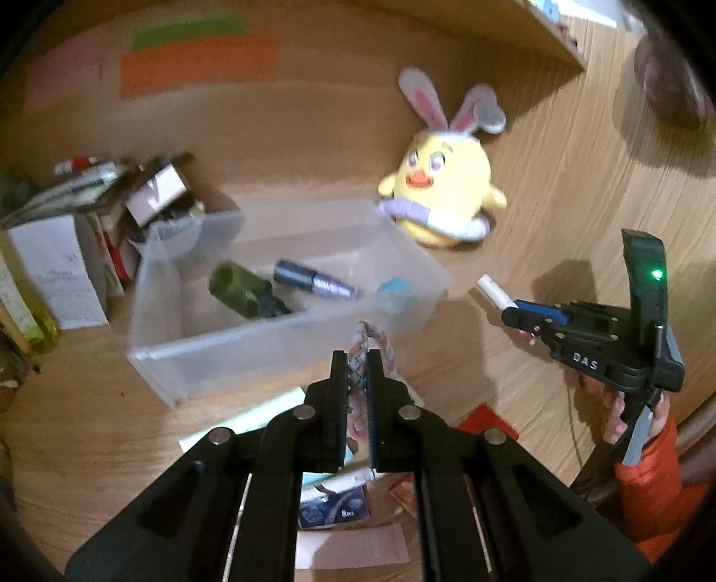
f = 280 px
Q: Where along the depth axis is the surface at (524, 315), counting from the camera?
1) 393 millimetres
2) 109 millimetres
3) 747 millimetres
4) 207 millimetres
A: 4) 207 millimetres
Q: Estimate the true distance between the surface at (234, 402) and the surface at (270, 262).
1) 283 millimetres
2) 450 millimetres
3) 178 millimetres
A: 3) 178 millimetres
Q: What's the z-distance of the surface at (469, 113) from the camera?
1) 331 millimetres
2) 203 millimetres
3) 540 millimetres
4) 124 millimetres
A: 1) 331 millimetres
Q: How much more remote from the camera is the surface at (270, 262) than the surface at (510, 304)?
1) 136 millimetres
2) 93 millimetres
A: 2) 93 millimetres
Q: Measure the surface at (469, 113) to the surface at (152, 134), straight line.
1) 50 millimetres
2) 445 millimetres
3) 215 millimetres
4) 104 millimetres
A: 2) 445 millimetres
